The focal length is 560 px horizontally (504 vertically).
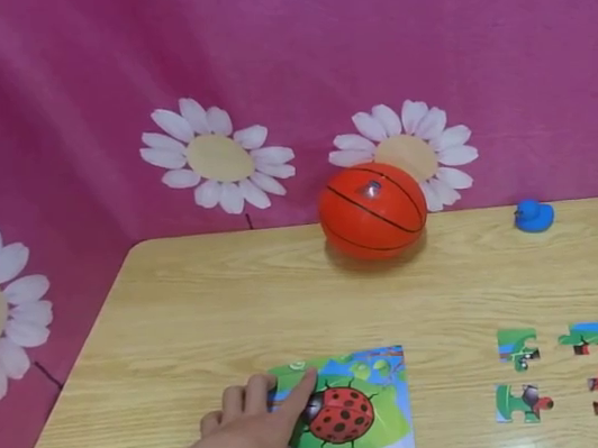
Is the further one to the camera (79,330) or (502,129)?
(79,330)

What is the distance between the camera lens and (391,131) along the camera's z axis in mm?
675

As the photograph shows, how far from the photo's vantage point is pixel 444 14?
55.7cm

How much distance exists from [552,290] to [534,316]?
0.155 ft

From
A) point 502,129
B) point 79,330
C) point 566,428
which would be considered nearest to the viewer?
point 566,428

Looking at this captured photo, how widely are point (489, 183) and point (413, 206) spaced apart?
0.441ft

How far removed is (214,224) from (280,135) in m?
0.189

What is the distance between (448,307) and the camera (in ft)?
2.063

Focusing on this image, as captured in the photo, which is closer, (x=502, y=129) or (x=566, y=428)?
(x=566, y=428)

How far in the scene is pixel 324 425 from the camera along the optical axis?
22.40 inches

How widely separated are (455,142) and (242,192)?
0.288 m

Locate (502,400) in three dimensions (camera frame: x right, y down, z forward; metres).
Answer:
(0.198, 0.194, 0.527)

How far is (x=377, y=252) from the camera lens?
671 millimetres

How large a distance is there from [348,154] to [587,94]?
0.297 metres

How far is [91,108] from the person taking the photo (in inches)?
27.05

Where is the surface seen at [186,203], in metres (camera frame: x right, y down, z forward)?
(-0.141, -0.031, 0.790)

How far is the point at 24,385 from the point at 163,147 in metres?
0.312

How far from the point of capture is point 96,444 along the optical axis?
0.636m

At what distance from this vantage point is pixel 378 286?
67.7 cm

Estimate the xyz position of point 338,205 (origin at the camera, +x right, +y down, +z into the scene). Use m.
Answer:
(0.047, -0.024, 0.661)

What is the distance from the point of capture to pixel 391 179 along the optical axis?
2.094 ft

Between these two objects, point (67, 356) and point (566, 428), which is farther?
point (67, 356)

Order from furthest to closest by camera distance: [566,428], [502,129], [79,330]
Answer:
[79,330]
[502,129]
[566,428]
